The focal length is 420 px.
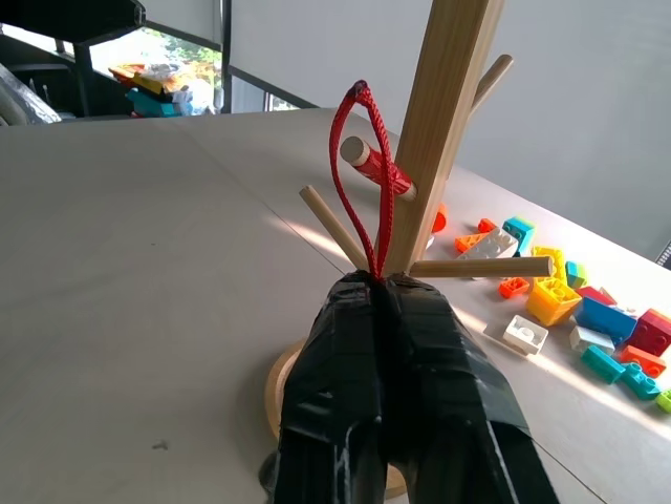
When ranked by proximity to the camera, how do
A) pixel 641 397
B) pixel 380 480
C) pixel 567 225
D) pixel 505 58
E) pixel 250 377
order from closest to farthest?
pixel 380 480 → pixel 505 58 → pixel 250 377 → pixel 641 397 → pixel 567 225

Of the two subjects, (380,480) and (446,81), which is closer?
(380,480)

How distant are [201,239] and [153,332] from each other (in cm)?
13.6

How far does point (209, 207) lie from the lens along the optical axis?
1.574 feet

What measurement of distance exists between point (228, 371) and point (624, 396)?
333 millimetres

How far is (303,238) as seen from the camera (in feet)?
1.506

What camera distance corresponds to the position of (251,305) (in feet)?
1.160

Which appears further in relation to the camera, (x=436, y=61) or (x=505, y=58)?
(x=505, y=58)

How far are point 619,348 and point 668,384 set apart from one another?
4.7 cm

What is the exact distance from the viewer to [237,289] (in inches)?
14.50

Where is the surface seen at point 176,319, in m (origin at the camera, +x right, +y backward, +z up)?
(-0.120, -0.324, -0.053)

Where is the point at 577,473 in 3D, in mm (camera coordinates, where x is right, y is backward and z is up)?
(169, -278, -150)

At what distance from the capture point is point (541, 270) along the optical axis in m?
0.170

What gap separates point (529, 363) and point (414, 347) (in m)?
0.351

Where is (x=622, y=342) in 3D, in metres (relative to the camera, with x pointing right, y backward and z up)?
(0.284, -0.395, -0.087)

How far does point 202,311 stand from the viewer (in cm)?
33.7

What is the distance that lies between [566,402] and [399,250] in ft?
0.799

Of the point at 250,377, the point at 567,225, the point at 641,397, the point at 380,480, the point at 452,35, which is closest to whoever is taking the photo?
the point at 380,480

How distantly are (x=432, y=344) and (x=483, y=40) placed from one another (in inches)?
5.50

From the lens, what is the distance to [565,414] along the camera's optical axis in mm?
323

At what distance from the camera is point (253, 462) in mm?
239

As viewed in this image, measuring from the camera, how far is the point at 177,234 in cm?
42.2

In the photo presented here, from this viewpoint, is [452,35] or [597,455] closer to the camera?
[452,35]
